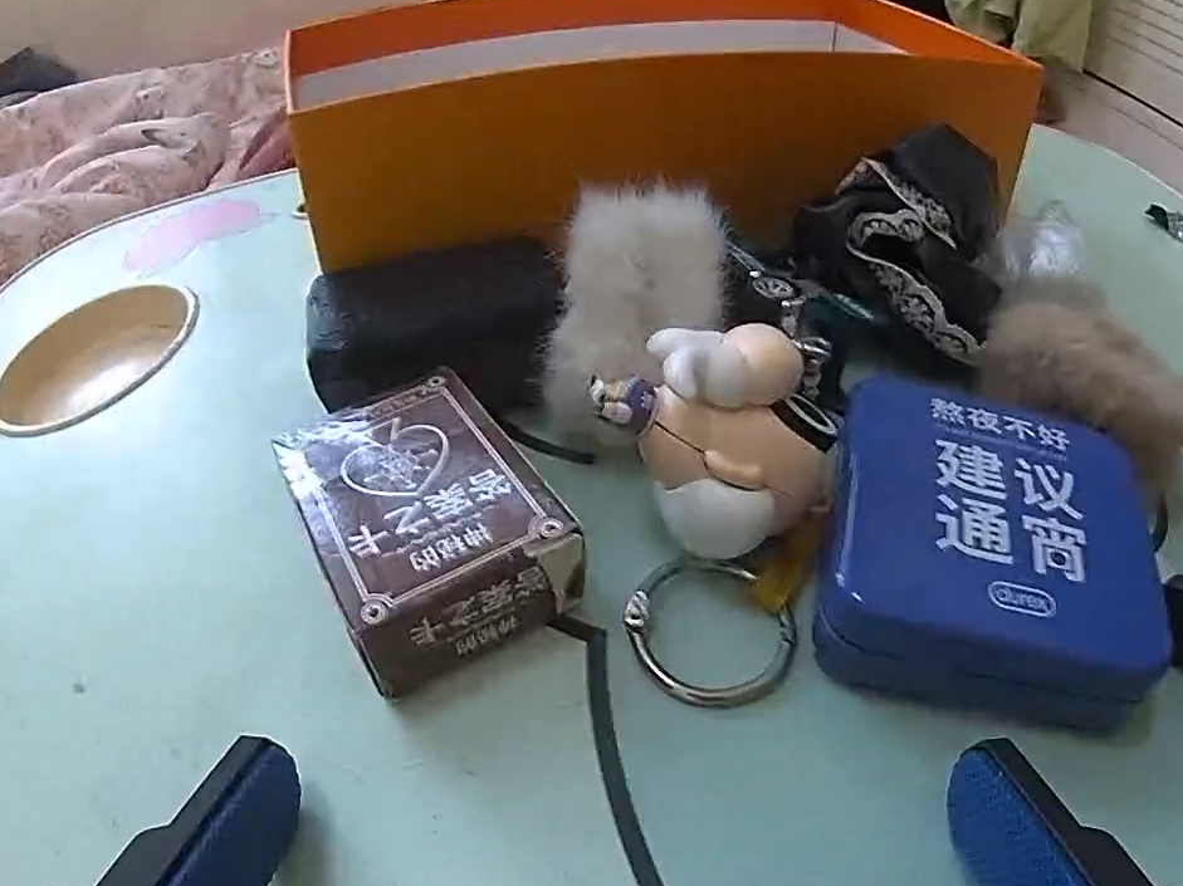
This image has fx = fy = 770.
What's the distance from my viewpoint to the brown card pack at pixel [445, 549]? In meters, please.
It's about 0.118 meters away.
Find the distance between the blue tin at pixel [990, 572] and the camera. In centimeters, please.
The blue tin at pixel [990, 572] sits about 11.5 centimeters away.
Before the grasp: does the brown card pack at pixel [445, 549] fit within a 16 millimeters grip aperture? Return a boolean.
False
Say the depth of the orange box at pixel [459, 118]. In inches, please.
Roughly 6.2 inches from the viewpoint.
